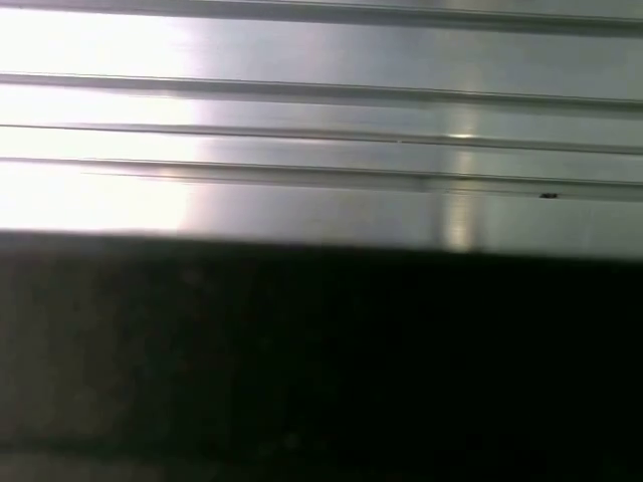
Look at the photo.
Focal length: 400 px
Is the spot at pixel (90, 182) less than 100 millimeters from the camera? No.
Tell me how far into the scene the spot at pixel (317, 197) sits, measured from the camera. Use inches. 7 inches.
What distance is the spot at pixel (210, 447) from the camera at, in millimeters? 162 millimeters.
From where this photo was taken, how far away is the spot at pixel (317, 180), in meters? 0.19 meters.
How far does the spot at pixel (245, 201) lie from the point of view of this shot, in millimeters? 185 millimeters.
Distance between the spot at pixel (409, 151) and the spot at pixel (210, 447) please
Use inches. 6 inches.
